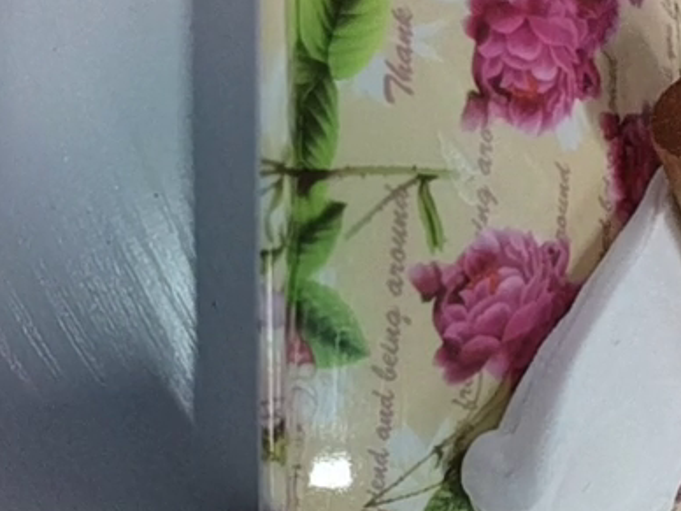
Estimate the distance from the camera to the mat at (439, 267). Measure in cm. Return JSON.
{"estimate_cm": 10.0}
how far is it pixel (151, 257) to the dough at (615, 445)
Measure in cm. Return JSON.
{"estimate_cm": 10.6}
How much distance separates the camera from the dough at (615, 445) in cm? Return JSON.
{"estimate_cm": 12.1}
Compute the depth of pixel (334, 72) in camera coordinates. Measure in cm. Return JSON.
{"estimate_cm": 8.7}
